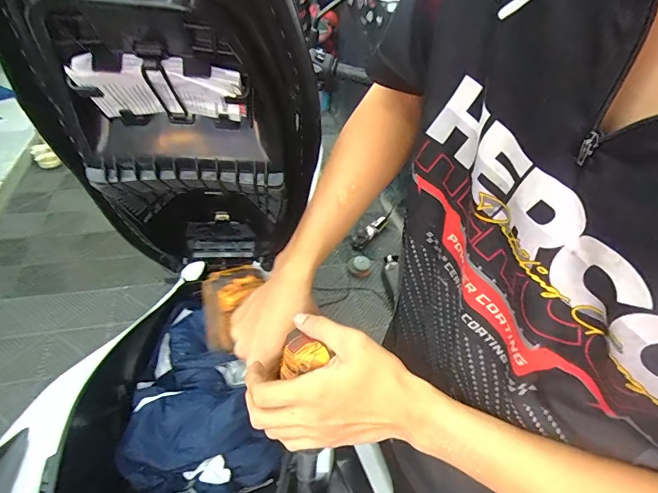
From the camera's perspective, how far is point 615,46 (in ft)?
0.60

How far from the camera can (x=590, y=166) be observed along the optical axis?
20.5cm

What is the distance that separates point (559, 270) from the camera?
24.0cm

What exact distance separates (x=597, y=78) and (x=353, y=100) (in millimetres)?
712

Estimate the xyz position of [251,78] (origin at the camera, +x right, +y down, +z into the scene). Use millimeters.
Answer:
(-80, -172, 413)

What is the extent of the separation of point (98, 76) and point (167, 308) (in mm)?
575

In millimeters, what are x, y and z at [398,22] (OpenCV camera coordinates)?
(60, -193, 347)

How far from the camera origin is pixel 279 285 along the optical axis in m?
0.40

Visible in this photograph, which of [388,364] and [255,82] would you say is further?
[255,82]

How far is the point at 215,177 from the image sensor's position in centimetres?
53.7

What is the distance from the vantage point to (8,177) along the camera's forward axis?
214.7cm

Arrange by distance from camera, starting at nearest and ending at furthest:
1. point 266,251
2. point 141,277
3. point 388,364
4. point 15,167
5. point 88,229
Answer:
point 388,364 < point 266,251 < point 141,277 < point 88,229 < point 15,167

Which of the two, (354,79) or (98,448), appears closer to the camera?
(98,448)

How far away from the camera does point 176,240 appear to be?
2.764 ft

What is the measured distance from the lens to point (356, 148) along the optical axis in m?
0.42

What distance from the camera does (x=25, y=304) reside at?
5.357 ft

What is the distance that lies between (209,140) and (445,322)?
0.54 meters

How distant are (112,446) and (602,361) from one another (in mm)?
676

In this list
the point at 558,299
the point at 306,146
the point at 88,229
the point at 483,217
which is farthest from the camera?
the point at 88,229

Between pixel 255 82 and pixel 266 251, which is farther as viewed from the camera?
pixel 266 251

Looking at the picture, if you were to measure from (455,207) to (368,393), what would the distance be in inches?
6.60

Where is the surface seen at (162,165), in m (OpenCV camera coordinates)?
(-0.218, -0.107, 0.532)

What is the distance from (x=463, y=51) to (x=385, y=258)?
5.220 ft
